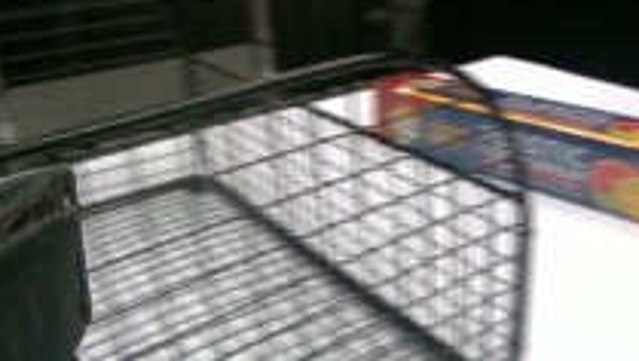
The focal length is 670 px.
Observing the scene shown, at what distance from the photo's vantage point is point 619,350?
310mm

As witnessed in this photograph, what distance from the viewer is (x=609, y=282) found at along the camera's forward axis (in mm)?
359

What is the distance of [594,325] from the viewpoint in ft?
1.070

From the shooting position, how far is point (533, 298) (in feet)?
1.148

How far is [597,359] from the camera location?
1.000ft

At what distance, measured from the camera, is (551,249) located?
39.2 cm

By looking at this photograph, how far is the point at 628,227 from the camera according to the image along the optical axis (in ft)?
1.349

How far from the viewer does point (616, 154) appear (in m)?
0.406
